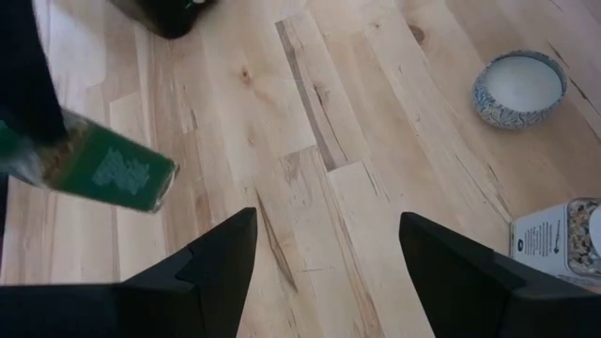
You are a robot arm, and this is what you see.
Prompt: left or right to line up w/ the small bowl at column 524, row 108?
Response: right

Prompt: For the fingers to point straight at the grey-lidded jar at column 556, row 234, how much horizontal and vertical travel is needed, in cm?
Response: right 13.7; down 4.0

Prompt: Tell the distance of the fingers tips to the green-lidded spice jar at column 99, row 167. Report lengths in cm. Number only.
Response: 13.9

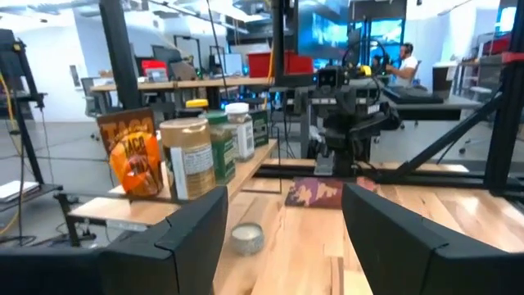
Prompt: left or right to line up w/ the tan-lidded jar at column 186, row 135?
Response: left

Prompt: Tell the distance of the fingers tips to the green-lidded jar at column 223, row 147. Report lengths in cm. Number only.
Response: 29.3

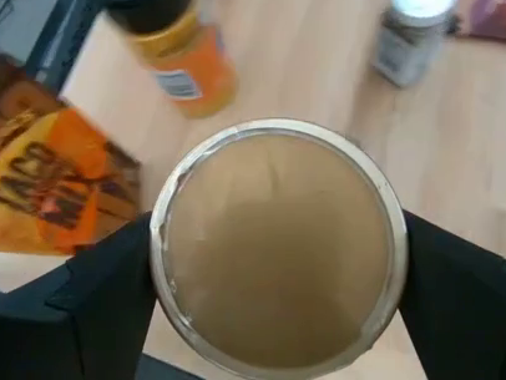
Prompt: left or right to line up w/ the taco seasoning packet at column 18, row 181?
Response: left

